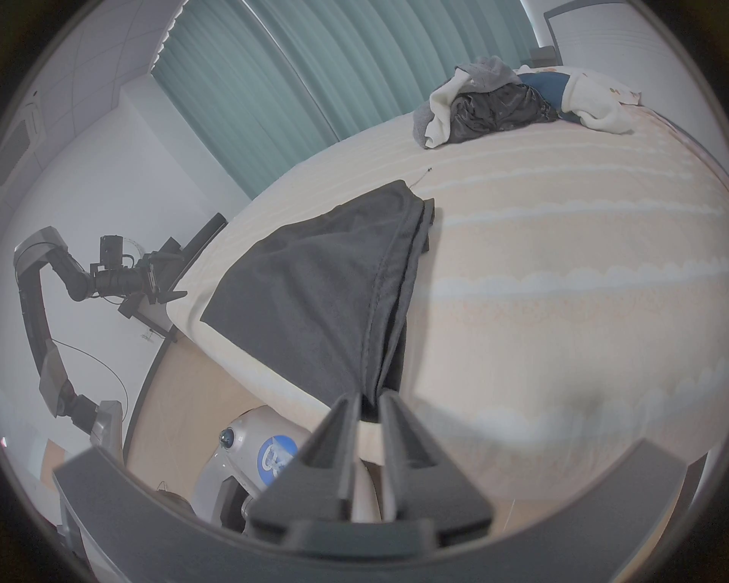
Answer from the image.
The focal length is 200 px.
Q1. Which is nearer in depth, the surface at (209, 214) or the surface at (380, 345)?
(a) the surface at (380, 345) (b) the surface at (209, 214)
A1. a

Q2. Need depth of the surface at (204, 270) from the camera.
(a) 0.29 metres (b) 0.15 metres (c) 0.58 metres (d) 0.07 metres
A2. c

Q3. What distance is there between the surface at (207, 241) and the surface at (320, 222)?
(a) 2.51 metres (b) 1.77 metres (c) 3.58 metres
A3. a

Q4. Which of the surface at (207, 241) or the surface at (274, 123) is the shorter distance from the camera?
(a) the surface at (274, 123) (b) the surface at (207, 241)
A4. a

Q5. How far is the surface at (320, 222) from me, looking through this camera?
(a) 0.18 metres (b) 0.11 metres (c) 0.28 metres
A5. c

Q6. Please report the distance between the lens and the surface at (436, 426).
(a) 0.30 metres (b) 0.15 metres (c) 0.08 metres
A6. c

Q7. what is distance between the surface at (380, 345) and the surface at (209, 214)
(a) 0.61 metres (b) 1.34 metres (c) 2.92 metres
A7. c

